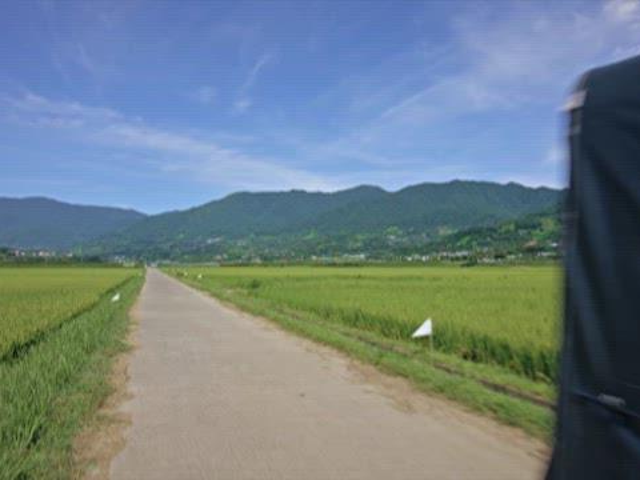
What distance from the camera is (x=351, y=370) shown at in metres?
10.5

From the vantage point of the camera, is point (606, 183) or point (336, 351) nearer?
point (606, 183)

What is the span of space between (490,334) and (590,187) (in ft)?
30.4

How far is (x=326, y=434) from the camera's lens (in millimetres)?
6387

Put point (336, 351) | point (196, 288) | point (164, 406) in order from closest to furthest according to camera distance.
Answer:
point (164, 406) → point (336, 351) → point (196, 288)

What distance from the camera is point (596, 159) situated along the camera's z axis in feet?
8.79

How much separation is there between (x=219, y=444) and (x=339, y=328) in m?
11.1

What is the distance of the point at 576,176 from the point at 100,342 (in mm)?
12335

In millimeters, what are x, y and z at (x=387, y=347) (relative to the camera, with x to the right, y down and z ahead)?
(1364, 2173, 13357)

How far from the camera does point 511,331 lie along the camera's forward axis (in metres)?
11.9

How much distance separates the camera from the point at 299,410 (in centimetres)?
752

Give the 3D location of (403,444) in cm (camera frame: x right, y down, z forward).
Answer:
(75, 185, 595)

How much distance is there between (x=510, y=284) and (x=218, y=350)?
21334 mm

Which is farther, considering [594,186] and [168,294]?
[168,294]

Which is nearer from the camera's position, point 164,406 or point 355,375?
point 164,406

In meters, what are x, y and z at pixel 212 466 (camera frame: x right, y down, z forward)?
(-0.87, 1.84, 5.41)

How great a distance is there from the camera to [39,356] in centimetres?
1087

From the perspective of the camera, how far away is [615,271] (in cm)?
252

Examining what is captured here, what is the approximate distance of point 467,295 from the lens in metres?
23.2

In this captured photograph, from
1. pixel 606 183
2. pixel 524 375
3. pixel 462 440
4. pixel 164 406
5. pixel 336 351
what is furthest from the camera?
pixel 336 351

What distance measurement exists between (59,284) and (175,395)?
38.5m

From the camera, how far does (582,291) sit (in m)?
2.69

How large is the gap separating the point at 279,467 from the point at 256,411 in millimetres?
2178
